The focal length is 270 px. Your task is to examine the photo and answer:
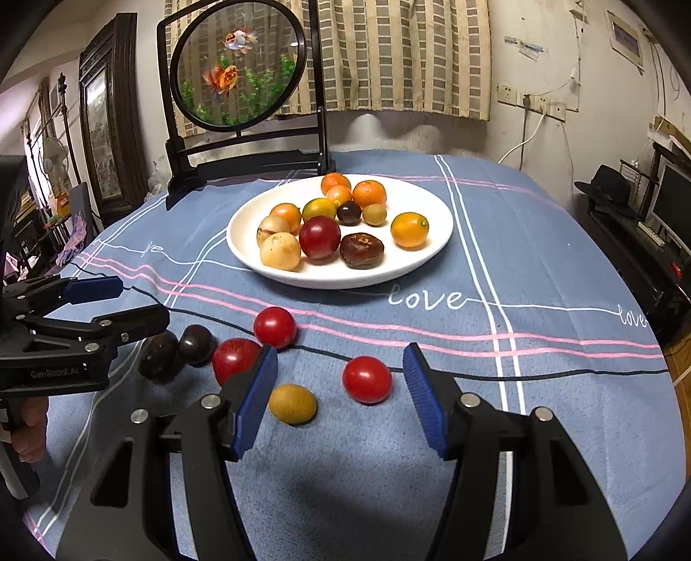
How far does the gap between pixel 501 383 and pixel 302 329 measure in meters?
0.150

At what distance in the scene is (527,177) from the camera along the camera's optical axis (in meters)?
0.470

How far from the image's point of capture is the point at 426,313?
202mm

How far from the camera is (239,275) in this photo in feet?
0.861

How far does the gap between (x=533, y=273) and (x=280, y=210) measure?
27.8 cm

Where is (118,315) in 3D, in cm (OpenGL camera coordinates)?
(-12.0, -1.8, -10.4)

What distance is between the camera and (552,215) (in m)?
0.313

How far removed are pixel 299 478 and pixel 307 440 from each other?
0.98 inches

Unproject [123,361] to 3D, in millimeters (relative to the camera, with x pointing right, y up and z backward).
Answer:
(-205, -75, -177)

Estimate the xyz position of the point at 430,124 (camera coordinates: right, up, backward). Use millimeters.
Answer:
(352, 629, -889)

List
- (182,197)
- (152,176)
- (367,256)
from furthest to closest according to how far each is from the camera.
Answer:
(152,176) > (182,197) > (367,256)

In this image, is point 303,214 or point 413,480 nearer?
point 413,480

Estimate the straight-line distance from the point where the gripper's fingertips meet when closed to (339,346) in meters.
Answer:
0.057

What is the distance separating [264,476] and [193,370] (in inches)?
3.99

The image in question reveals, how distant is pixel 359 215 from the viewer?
12.29 inches

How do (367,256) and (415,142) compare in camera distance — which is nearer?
(367,256)

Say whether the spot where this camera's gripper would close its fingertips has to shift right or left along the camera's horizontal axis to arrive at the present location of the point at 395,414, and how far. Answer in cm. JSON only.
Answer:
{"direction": "right", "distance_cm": 3.1}

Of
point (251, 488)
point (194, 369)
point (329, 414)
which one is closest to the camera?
point (251, 488)

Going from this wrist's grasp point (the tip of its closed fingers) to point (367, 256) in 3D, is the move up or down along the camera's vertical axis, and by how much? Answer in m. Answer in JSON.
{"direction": "up", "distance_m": 0.059}

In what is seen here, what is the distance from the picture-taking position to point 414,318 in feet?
0.653

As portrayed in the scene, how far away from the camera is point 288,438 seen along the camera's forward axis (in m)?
0.137

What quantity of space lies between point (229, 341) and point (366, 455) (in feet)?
0.354

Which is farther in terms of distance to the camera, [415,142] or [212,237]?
[415,142]

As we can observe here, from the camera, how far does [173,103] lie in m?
0.402

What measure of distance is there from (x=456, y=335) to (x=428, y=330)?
0.072 ft

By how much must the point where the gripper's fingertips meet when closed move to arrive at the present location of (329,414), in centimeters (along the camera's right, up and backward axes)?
(-0.9, -4.5, -1.9)

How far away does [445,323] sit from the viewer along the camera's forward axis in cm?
19.2
